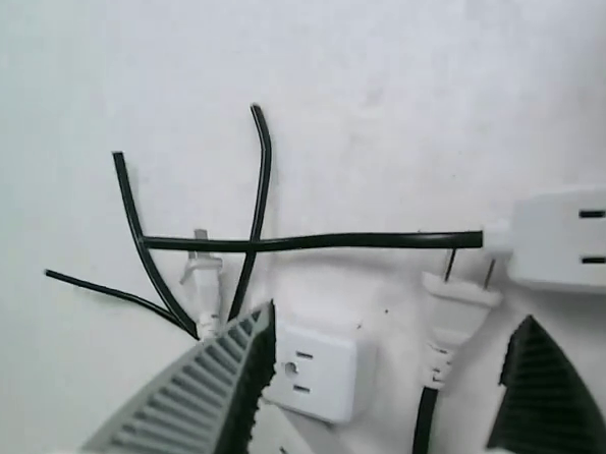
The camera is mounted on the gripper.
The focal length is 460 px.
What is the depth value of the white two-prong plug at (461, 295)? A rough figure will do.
Approximately 14 centimeters

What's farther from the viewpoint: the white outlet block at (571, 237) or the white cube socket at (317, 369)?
The white cube socket

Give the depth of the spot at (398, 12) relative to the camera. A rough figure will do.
Approximately 15 centimeters

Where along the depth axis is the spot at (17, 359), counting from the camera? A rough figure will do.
Approximately 23 centimeters

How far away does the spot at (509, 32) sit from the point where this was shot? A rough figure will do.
Approximately 14 centimeters

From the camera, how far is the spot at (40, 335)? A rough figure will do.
Approximately 22 centimeters

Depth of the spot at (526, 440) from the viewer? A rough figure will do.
Approximately 8 centimeters

